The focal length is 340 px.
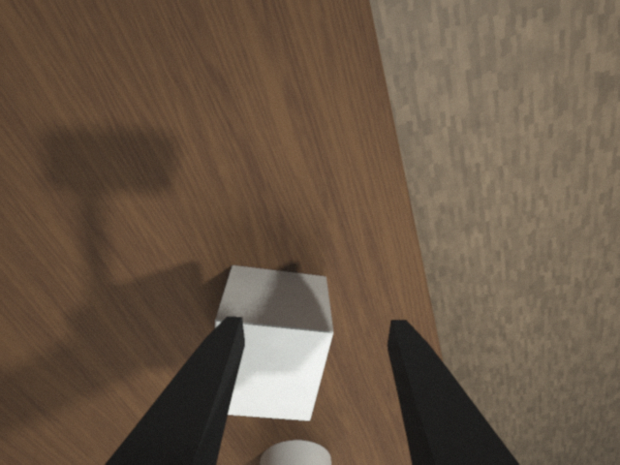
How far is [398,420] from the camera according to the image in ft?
1.13

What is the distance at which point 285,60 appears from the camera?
0.626 feet

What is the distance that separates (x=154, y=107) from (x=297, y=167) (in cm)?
9.2

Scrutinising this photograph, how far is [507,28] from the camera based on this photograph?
0.85 meters

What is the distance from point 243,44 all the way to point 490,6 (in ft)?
3.00

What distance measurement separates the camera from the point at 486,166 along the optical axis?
3.321 feet

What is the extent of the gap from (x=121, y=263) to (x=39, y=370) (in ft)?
0.48

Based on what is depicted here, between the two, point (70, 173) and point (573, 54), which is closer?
point (70, 173)

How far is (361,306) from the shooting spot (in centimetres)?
27.5

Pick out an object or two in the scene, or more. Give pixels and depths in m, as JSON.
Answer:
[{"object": "box", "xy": [278, 340], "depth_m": 0.208}]

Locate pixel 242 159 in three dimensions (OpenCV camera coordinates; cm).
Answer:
(-4.3, -4.7, 21.6)

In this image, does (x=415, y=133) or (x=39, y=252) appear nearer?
(x=39, y=252)

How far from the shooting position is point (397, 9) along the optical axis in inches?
32.34

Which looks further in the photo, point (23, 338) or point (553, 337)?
point (553, 337)

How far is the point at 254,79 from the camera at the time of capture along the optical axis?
19.5cm

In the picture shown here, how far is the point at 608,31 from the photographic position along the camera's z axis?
0.86 metres

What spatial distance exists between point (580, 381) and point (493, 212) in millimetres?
1011

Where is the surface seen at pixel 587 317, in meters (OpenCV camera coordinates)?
(1.075, 0.328, 1.306)
